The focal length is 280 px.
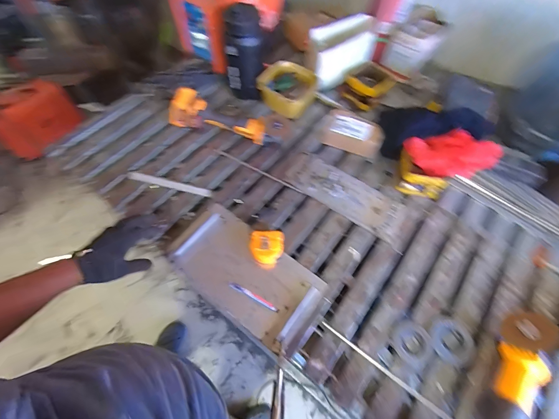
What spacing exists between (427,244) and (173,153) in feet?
2.616

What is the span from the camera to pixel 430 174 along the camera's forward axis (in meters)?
0.766

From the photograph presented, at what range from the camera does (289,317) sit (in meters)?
0.644

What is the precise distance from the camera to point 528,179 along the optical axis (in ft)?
2.603

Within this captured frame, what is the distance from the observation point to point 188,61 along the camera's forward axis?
1088 millimetres

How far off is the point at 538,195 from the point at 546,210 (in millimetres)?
47

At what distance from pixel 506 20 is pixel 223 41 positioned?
98.9 centimetres

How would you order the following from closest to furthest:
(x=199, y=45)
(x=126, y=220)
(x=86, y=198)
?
(x=126, y=220) < (x=199, y=45) < (x=86, y=198)

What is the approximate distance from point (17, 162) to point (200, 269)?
5.792ft

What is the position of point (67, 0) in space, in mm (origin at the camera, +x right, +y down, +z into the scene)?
(-1003, -988, 1316)

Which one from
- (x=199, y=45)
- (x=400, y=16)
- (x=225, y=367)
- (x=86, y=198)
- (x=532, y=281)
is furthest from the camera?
(x=86, y=198)

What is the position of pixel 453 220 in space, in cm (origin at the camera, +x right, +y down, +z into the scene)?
(48.9, 3.1, 78.2)

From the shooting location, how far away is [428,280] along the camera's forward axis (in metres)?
0.713

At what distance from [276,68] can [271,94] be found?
132 mm

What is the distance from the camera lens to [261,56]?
4.006 feet

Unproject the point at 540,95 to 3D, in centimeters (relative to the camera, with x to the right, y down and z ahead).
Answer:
(74.9, -32.8, 79.9)

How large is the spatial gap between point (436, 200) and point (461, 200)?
0.077 meters

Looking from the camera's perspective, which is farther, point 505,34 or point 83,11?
point 83,11

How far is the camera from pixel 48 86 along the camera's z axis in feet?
5.181

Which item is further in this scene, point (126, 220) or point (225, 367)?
point (225, 367)

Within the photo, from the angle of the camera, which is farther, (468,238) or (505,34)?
(505,34)

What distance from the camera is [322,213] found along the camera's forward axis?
802 mm

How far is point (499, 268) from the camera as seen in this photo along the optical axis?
2.391 ft
